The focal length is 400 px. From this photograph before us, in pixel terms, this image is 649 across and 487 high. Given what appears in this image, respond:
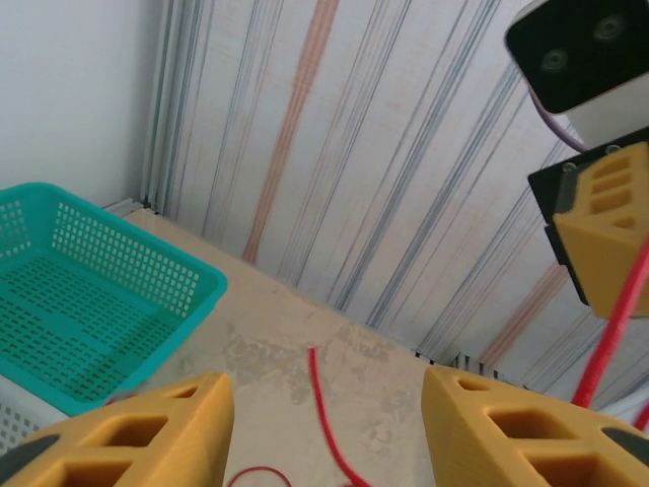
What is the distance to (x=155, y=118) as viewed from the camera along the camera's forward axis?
2.525ft

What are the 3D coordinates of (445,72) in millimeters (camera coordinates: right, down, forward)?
(190, -255, 595)

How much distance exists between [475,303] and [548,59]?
0.638 metres

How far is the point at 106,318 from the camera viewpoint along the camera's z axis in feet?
1.858

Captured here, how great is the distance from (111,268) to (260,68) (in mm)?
415

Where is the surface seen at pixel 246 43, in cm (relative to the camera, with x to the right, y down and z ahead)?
(-12.6, -34.0, 67.6)

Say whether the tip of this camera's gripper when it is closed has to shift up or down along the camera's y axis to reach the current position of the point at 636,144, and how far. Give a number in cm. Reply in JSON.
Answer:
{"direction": "up", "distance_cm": 6.7}

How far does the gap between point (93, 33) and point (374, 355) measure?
0.709 metres

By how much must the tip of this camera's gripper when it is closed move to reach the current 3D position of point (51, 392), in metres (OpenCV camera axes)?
(-0.250, 0.105, 0.267)

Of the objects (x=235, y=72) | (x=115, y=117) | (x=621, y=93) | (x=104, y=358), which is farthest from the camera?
(x=115, y=117)

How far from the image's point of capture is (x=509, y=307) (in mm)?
708

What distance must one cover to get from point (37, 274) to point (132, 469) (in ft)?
2.171

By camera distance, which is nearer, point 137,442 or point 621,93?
point 137,442

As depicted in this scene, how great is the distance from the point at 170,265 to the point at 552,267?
613 mm

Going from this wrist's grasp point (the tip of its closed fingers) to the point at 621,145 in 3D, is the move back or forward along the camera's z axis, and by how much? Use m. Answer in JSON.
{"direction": "forward", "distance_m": 0.055}

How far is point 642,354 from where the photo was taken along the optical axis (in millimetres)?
657

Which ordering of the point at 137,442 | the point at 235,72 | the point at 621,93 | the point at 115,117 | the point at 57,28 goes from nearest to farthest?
the point at 137,442 < the point at 621,93 < the point at 57,28 < the point at 235,72 < the point at 115,117

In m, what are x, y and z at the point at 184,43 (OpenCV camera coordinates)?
(-0.247, -0.359, 0.711)

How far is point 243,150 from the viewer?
0.761 metres

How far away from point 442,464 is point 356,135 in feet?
2.098

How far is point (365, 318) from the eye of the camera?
0.821 meters

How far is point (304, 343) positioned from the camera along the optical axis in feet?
2.173

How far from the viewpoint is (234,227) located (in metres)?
0.843

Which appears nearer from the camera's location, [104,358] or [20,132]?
[104,358]

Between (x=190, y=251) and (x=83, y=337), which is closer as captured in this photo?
(x=83, y=337)

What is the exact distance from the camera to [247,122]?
735 mm

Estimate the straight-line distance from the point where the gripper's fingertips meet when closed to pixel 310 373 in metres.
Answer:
0.548
